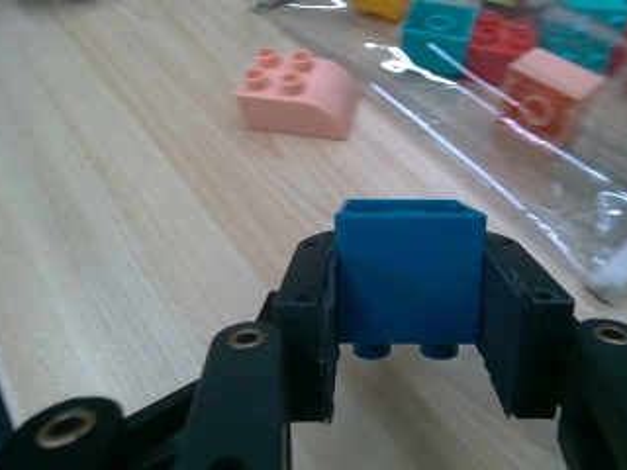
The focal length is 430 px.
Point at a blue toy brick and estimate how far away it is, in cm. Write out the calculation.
Position in the image: (441, 22)
Endpoints: (403, 27), (466, 43)
Span in the image = √((466 - 403)² + (43 - 27)²) = 65 px
Physical span ≈ 3.2 cm
Distance from the camera = focal length × physical span / span in the image = 430 × 3.2 / 65 = 21.2 cm
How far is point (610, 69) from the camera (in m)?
0.210
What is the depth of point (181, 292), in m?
0.149
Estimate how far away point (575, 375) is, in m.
0.068
